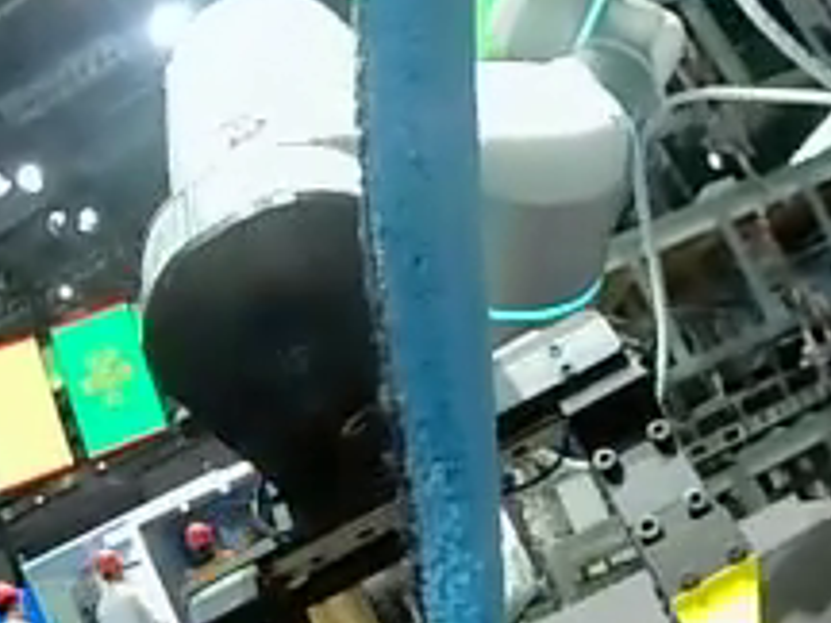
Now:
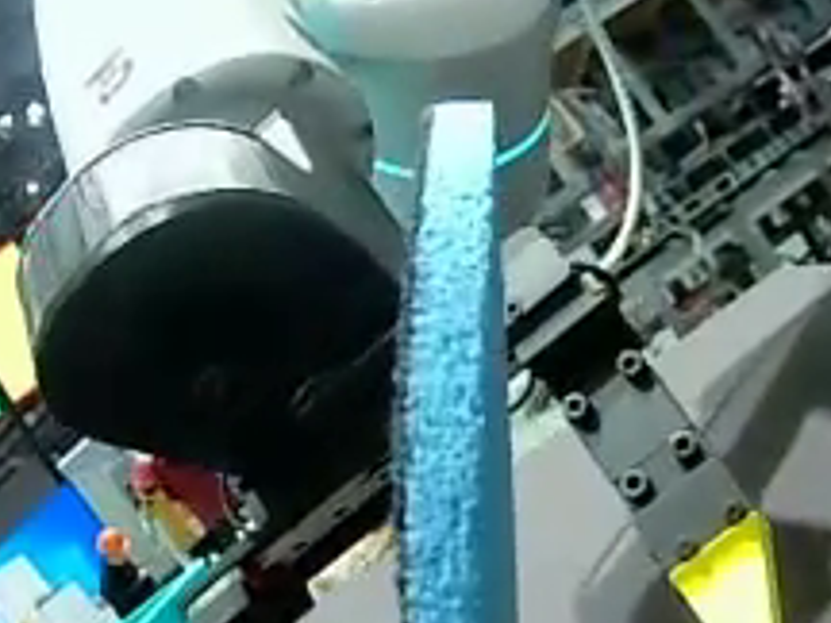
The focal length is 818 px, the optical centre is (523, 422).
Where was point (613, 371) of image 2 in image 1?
[642, 437]
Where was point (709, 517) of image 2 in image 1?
[712, 555]
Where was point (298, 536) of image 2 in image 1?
[316, 551]
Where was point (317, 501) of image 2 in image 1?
[343, 521]
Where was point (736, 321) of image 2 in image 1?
hidden
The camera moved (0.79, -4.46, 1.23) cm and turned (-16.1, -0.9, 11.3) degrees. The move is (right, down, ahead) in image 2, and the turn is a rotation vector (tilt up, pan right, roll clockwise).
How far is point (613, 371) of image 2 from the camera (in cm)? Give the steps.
In image 1: (642, 437)
Lens distortion: small
With the camera's turn undone = (642, 437) rotated by (16.1, 0.9, -11.3) degrees = (637, 177)
Parallax in y = 177 - 371 = -194 px
Pixels from centre = 177 - 422 = -245 px
Depth = (focal length * move down - pixels from centre * move ahead) / parallax = (818 * (-4.46) - (-245) * 1.23) / (-194) = (-3648.28 - (-301.35)) / (-194) = -3346.93 / (-194) = 17.3 cm
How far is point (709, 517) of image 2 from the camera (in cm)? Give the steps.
In image 1: (712, 555)
Lens distortion: small
With the camera's turn undone = (712, 555) rotated by (16.1, 0.9, -11.3) degrees = (725, 284)
Parallax in y = 284 - 517 = -233 px
Pixels from centre = 284 - 422 = -138 px
Depth = (focal length * move down - pixels from centre * move ahead) / parallax = (818 * (-4.46) - (-138) * 1.23) / (-233) = (-3648.28 - (-169.74)) / (-233) = -3478.54 / (-233) = 14.9 cm
